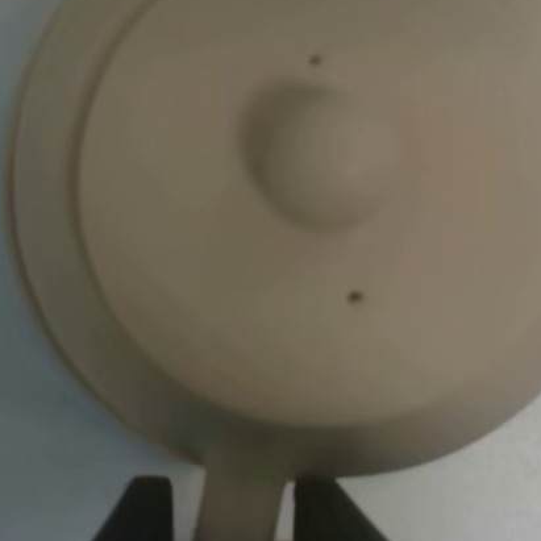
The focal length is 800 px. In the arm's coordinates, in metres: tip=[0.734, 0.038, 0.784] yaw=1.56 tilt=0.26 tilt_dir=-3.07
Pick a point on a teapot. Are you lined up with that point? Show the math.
Teapot: at (342, 244)
Spot straight below the gripper: (237, 416)
Gap right in the image ≈ 0.019 m
Gap up in the image ≈ 0.037 m
Image right, in the arm's axes = (cos(yaw), sin(yaw)) = (cos(1.56), sin(1.56)) = (0.011, 1.000)
Image up, in the arm's axes = (-sin(yaw), cos(yaw)) = (-1.000, 0.011)
Move = gap right × image right + gap up × image up = 0.019 × (0.011, 1.000) + 0.037 × (-1.000, 0.011) = (-0.037, 0.019) m
New position = tip + move = (0.734, 0.038) + (-0.037, 0.019) = (0.697, 0.057) m
Length of the move = √((-0.037)² + 0.019²) = 0.042 m
Lined up (within 0.02 m)? 0.042 ≥ 0.02, so no
